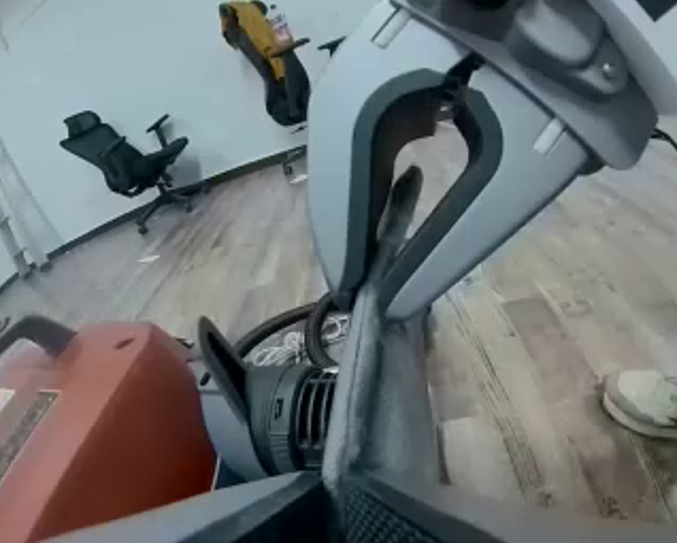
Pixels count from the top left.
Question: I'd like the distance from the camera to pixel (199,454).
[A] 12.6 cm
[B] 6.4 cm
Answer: A

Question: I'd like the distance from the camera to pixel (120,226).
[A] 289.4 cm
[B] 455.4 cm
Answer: A

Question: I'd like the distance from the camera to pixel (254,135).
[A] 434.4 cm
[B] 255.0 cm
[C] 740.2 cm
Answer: B

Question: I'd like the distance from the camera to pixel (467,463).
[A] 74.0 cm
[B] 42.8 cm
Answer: B

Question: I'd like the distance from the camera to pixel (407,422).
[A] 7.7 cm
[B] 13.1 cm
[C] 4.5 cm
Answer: B

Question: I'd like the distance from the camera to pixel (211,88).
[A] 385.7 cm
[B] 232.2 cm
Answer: B

